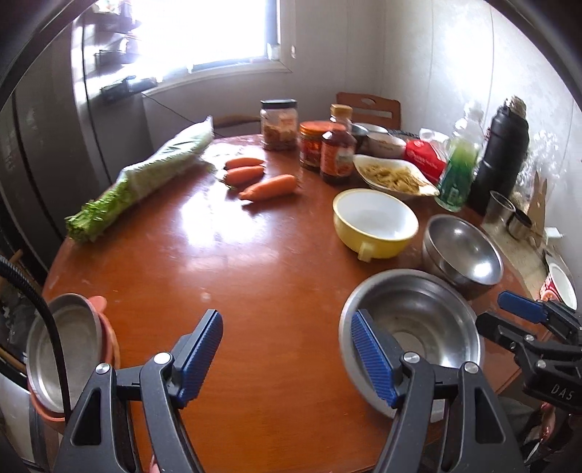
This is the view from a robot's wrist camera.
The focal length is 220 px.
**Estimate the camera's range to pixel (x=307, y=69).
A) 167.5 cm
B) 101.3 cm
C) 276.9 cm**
B

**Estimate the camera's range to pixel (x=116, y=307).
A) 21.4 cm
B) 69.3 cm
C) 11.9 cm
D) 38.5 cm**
A

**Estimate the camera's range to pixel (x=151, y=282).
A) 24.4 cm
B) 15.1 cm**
A

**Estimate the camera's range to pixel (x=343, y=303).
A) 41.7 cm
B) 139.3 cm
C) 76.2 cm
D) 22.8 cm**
D

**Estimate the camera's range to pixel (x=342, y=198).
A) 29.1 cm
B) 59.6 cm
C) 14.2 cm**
A

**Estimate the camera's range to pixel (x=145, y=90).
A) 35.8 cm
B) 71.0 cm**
B

